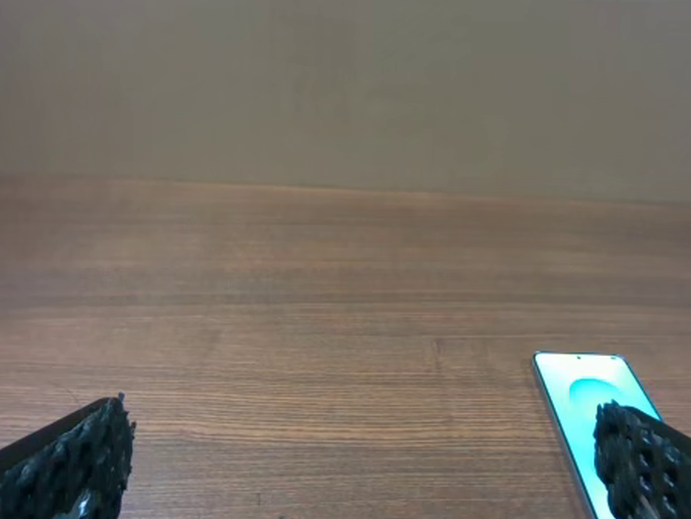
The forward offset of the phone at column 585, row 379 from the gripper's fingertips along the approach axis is 19.4 cm.
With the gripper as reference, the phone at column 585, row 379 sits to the right.
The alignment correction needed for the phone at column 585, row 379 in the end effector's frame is 14.4 cm to the right and 15.5 cm down.
